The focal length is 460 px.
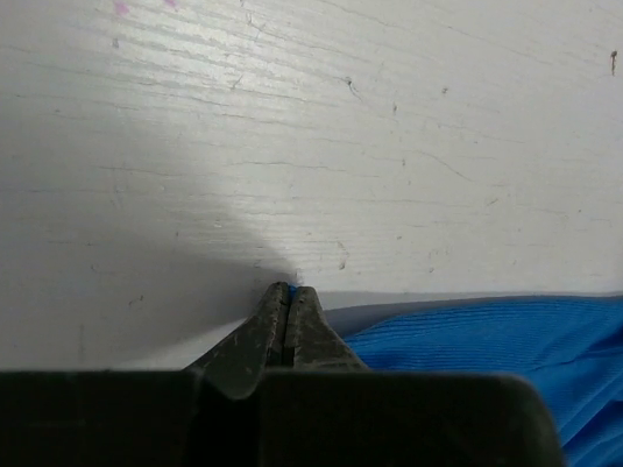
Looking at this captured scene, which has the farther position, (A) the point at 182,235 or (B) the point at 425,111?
(B) the point at 425,111

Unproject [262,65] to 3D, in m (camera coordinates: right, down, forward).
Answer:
(-0.013, -0.044, 0.120)

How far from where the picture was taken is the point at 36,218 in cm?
10.8

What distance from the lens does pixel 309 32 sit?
0.12 metres

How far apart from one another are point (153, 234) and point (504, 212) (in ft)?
0.46

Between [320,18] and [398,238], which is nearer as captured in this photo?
[320,18]

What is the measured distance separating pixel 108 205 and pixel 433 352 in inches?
5.63

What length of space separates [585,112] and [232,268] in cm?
15.8

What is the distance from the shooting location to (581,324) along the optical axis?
0.24 meters

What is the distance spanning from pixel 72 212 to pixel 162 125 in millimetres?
31

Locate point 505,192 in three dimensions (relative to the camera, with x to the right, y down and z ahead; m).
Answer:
(0.078, -0.016, 0.184)

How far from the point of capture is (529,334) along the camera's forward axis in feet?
0.73

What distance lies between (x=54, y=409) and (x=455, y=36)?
150 mm

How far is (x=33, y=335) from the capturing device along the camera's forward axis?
11.8 cm

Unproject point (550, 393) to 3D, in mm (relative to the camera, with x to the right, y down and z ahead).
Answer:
(134, 89, 252)

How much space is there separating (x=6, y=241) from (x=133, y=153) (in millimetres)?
36

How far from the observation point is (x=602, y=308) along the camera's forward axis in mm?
250

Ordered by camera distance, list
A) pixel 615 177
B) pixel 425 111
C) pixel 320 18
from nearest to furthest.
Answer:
pixel 320 18
pixel 425 111
pixel 615 177

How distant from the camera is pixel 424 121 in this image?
0.498 ft

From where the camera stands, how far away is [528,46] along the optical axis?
0.527 ft

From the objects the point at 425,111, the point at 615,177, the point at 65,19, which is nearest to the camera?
the point at 65,19

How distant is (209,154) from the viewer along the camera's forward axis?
0.401 ft

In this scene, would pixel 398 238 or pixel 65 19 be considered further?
pixel 398 238
